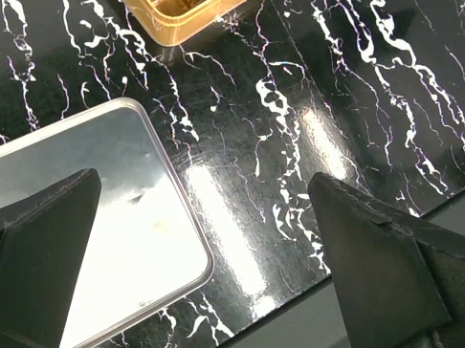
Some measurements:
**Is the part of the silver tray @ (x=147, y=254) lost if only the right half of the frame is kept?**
Yes.

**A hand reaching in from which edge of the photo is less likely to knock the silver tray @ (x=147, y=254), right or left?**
Right.

